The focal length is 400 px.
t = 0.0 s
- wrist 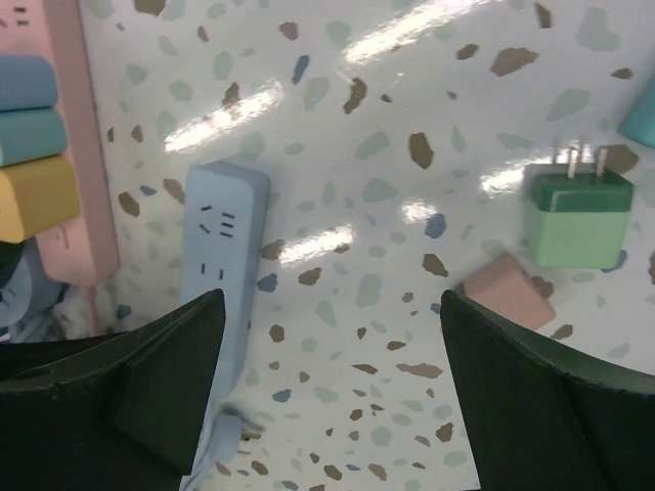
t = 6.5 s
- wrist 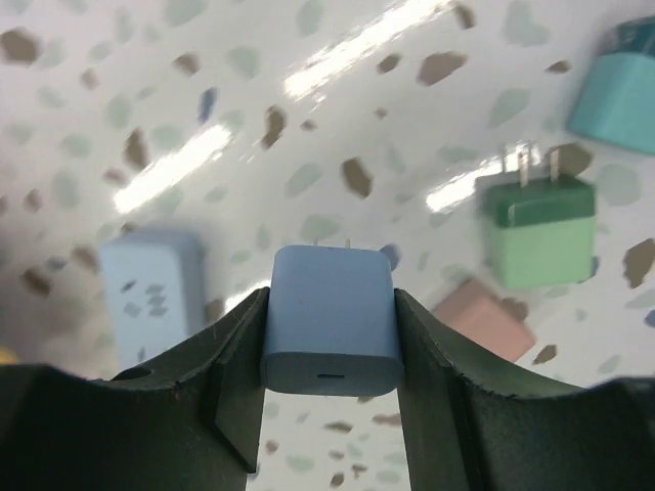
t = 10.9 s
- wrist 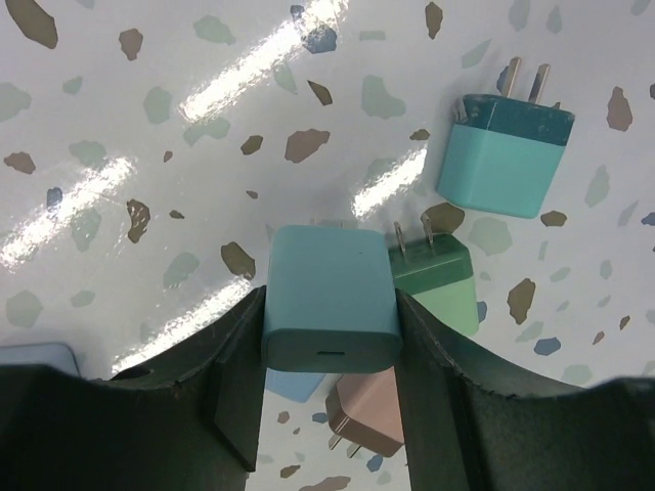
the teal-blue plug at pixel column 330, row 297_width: 4.0 cm
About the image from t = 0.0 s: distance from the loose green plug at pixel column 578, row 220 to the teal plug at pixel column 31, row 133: 28.8 cm
